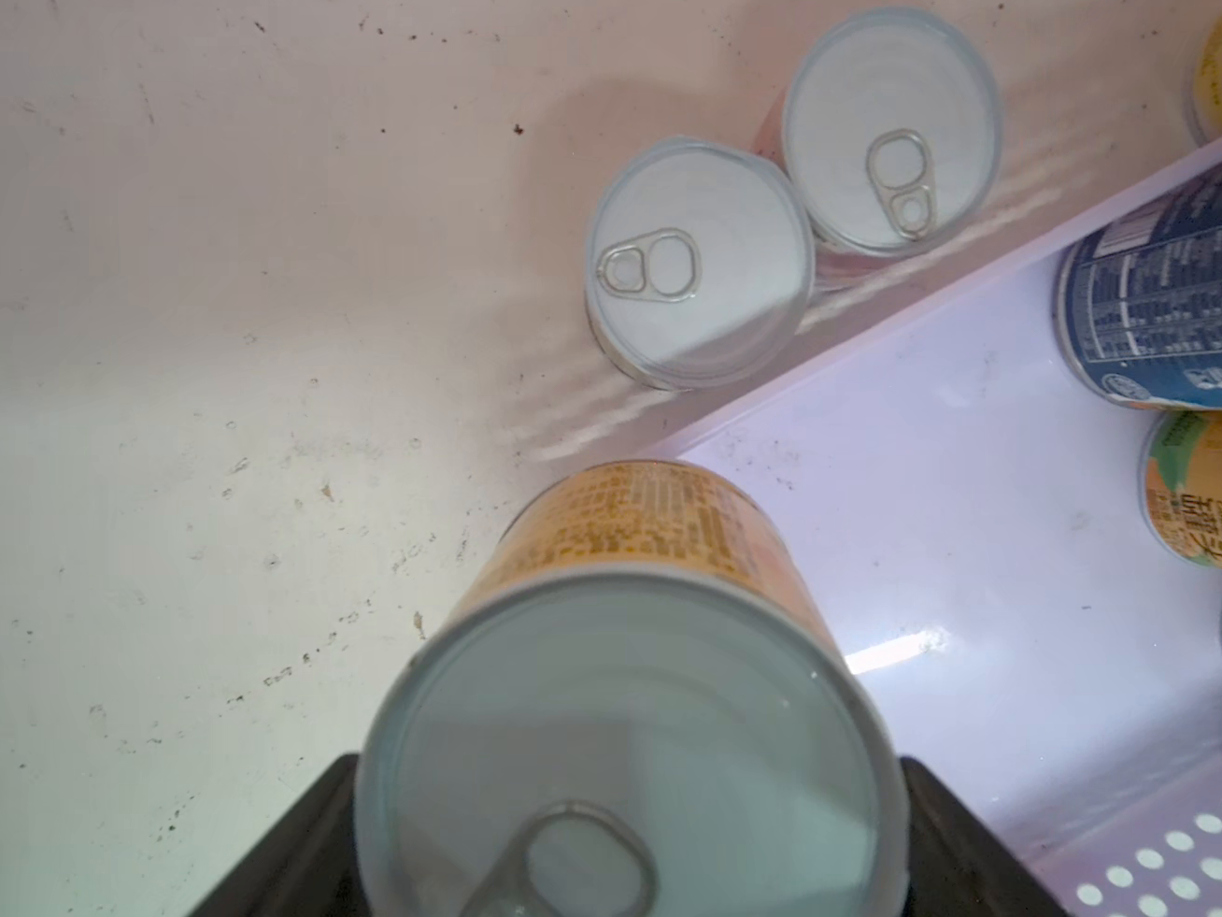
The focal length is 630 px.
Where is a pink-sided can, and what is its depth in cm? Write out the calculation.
Location: (879, 130)
Edge pixels: (791, 180), (995, 85)
Size in the image = √((995 - 791)² + (180 - 85)²) = 225 px
Actual size ≈ 7.4 cm
Distance = focal length · actual size / size in the image = 630 · 7.4 / 225 = 20.7 cm
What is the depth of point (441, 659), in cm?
9.3
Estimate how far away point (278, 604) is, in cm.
25.5
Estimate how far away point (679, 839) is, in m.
0.092
